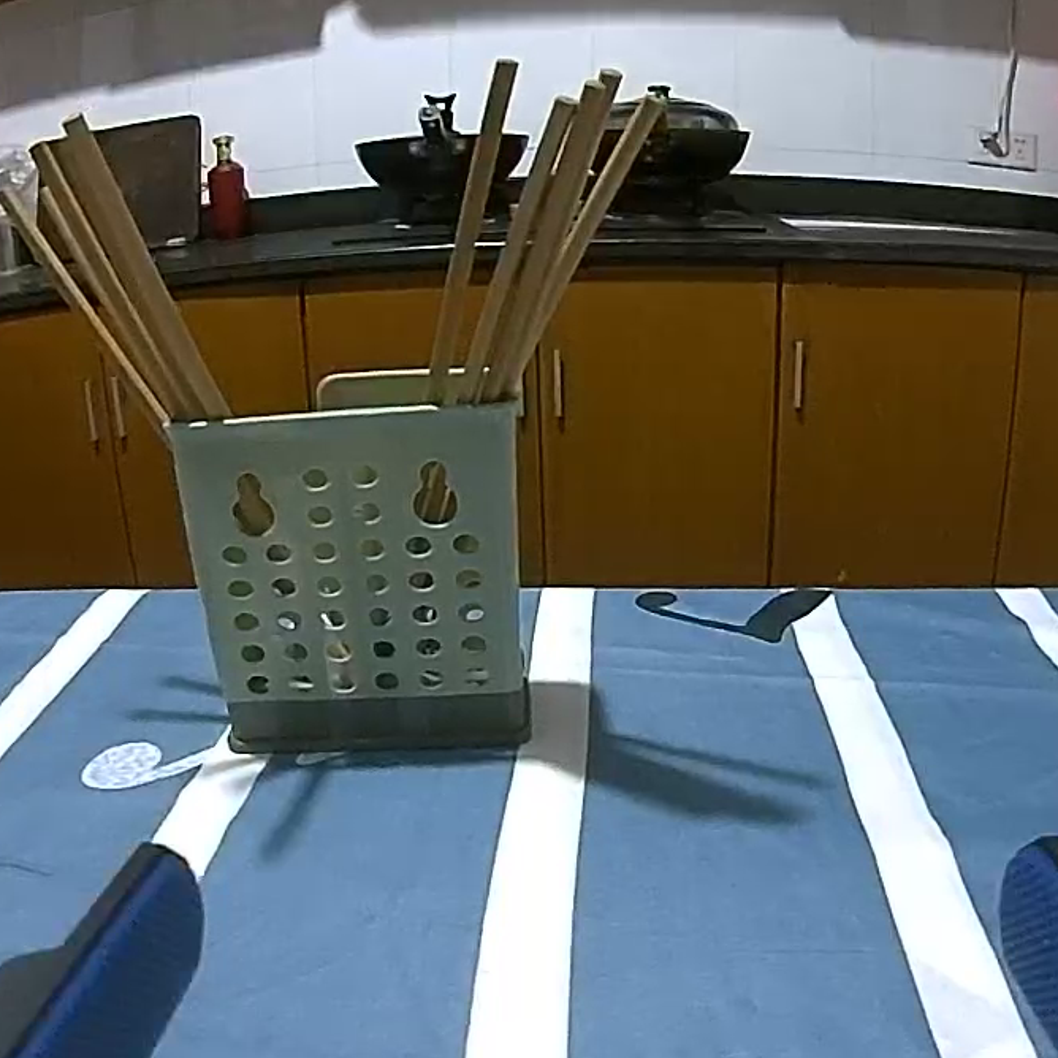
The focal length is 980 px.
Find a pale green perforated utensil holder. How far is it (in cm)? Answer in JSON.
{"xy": [350, 534], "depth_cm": 36.1}
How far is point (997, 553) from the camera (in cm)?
166.2
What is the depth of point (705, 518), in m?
1.638
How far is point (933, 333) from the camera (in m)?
1.509
